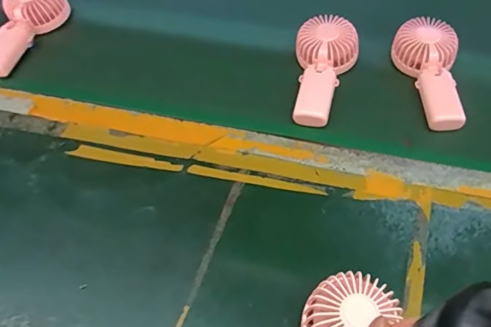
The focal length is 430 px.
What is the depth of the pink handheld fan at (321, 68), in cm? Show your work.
Opposite edges: (327, 14), (321, 127)
Real size ≈ 15.5 cm
Size in pixels = √((327 − 321)² + (127 − 14)²) = 113 px
Depth = focal length × real size ÷ size in pixels = 430 × 15.5 ÷ 113 = 59.0 cm
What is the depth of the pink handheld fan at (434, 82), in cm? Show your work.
Opposite edges: (422, 16), (433, 131)
Real size ≈ 15.5 cm
Size in pixels = √((433 − 422)² + (131 − 16)²) = 116 px
Depth = focal length × real size ÷ size in pixels = 430 × 15.5 ÷ 116 = 57.5 cm
